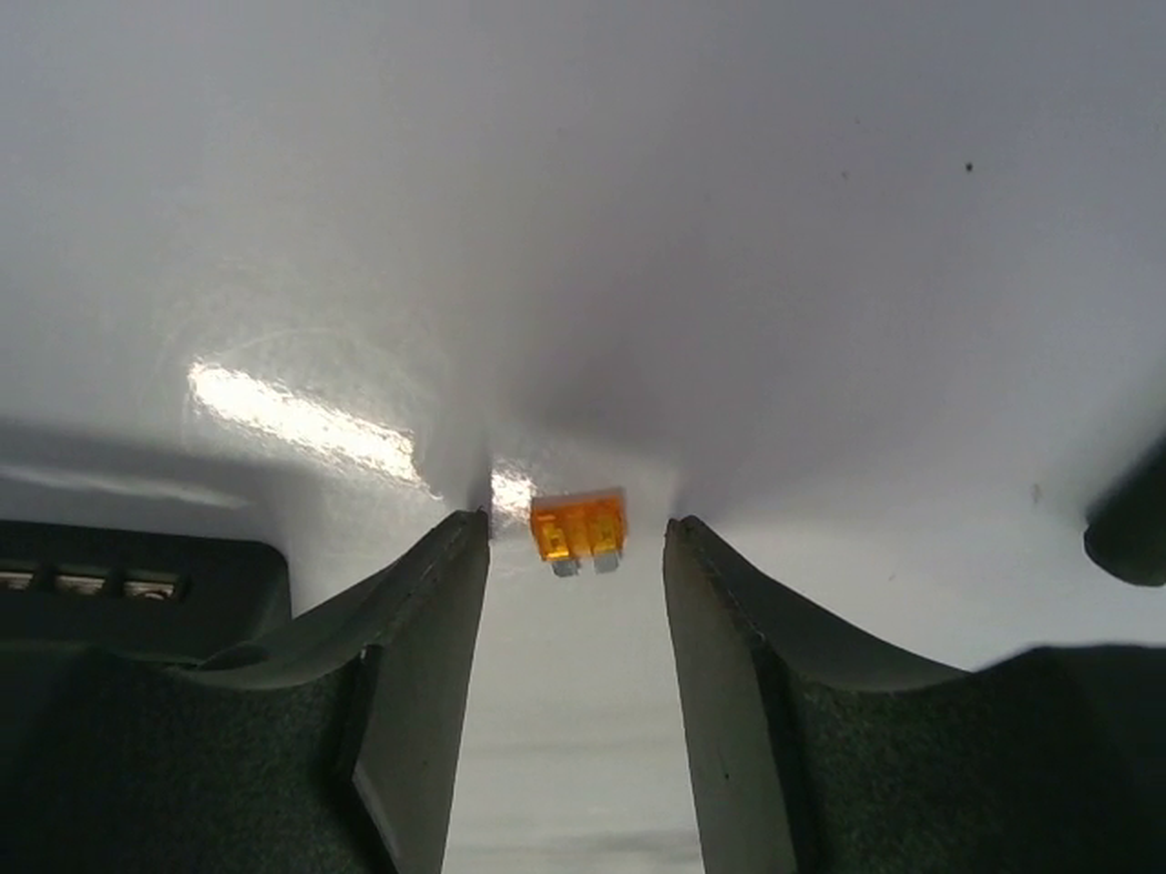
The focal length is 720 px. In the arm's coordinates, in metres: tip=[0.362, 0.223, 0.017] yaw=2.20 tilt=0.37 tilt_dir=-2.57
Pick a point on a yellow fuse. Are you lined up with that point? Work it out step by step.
Yellow fuse: pixel (576, 527)
Going straight down, the gripper lands at: (561, 528)
Error right in the image ≈ 0.004 m
Error up in the image ≈ 0.000 m
Image right, in the arm's axes = (cos(yaw), sin(yaw)) = (cos(2.20), sin(2.20)) = (-0.589, 0.808)
Image up, in the arm's axes = (-sin(yaw), cos(yaw)) = (-0.808, -0.589)
Move = error right * image right + error up * image up = 0.004 * (-0.589, 0.808) + 0.000 * (-0.808, -0.589) = (-0.002, 0.003) m
New position = tip + move = (0.362, 0.223) + (-0.002, 0.003) = (0.360, 0.226) m
Distance to move = sqrt((-0.002)^2 + 0.003^2) = 0.004 m
Lined up (within 0.02 m)? 0.004 < 0.02, so yes
